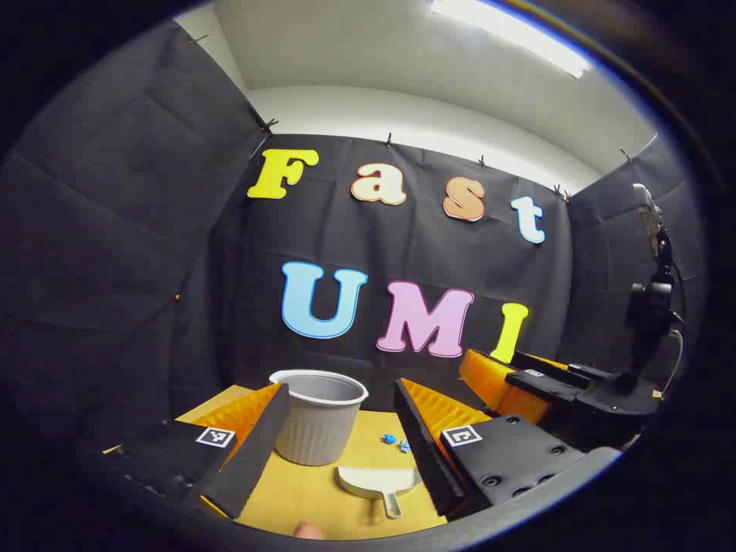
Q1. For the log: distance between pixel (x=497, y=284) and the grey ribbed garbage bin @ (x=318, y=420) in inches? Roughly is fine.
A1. The distance is about 41 inches.

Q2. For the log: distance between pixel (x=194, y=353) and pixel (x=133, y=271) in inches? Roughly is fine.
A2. The distance is about 19 inches.

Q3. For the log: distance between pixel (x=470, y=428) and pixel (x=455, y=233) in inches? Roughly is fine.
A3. The distance is about 46 inches.

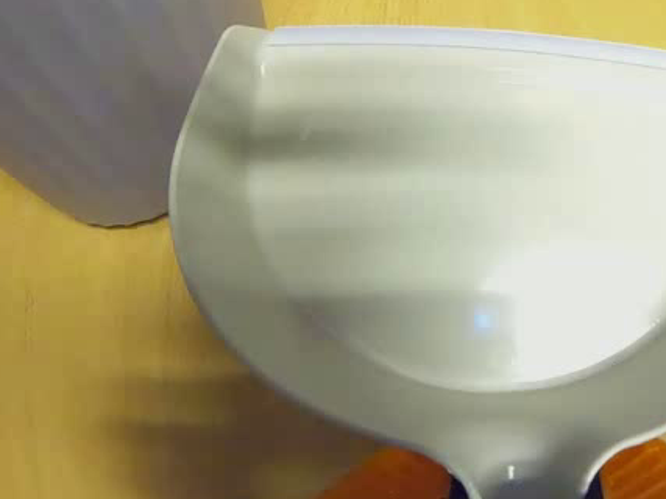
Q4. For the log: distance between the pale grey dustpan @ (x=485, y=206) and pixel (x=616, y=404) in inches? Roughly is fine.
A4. The distance is about 3 inches.

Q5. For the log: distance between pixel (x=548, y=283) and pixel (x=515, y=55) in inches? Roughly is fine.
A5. The distance is about 4 inches.

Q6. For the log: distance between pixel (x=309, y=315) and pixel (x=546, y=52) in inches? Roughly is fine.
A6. The distance is about 5 inches.

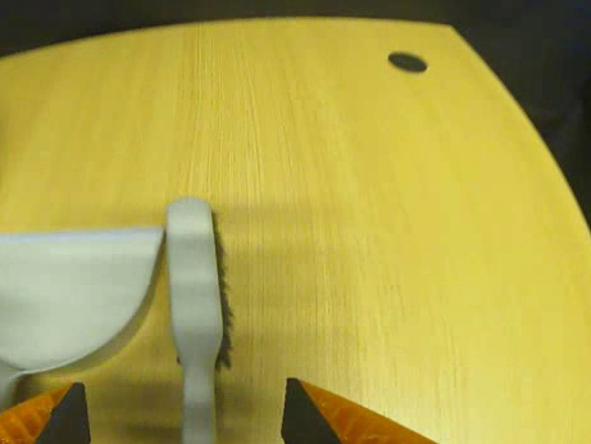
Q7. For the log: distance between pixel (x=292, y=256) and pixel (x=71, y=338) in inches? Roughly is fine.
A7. The distance is about 7 inches.

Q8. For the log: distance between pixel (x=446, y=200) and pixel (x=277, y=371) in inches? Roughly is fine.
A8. The distance is about 9 inches.

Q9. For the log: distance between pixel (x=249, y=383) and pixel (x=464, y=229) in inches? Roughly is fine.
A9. The distance is about 9 inches.

